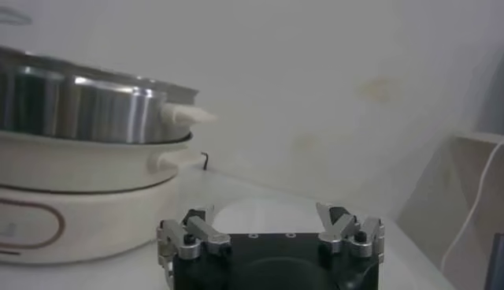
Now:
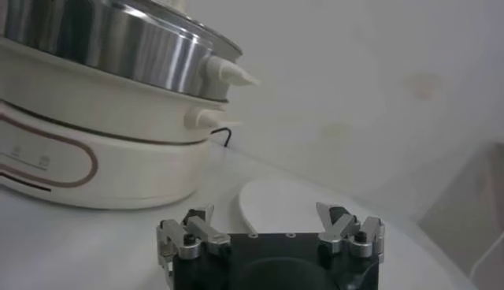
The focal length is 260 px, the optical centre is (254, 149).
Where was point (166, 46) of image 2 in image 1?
[121, 105]
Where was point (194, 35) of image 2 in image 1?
[147, 90]
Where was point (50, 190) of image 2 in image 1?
[20, 253]
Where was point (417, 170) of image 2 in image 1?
[386, 173]
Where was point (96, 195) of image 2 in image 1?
[67, 250]
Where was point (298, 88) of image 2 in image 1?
[267, 107]
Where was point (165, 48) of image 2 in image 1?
[119, 108]
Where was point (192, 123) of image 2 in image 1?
[154, 168]
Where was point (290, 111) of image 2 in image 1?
[262, 129]
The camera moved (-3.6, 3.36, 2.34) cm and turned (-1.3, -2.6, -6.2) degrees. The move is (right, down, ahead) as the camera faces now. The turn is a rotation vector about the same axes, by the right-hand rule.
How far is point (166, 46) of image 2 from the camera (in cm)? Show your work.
In image 1: (121, 105)
Lens distortion: small
With the camera's turn undone = (121, 105) rotated by (1.3, 2.6, 6.2) degrees = (141, 87)
Parallax in y = 87 - 46 = 41 px
Pixels from centre = 87 - 149 = -62 px
Depth = (focal length · move down - pixels from centre · move ahead) / parallax = (260 · 3.36 - (-62) · 2.34) / 41 = (873.6 - (-145.08)) / 41 = 1018.68 / 41 = 24.8 cm
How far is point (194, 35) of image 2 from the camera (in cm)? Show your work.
In image 1: (147, 90)
Lens distortion: small
With the camera's turn undone = (147, 90) rotated by (1.3, 2.6, 6.2) degrees = (167, 74)
Parallax in y = 74 - 35 = 39 px
Pixels from centre = 74 - 149 = -75 px
Depth = (focal length · move down - pixels from centre · move ahead) / parallax = (260 · 3.36 - (-75) · 2.34) / 39 = (873.6 - (-175.5)) / 39 = 1049.1 / 39 = 26.9 cm
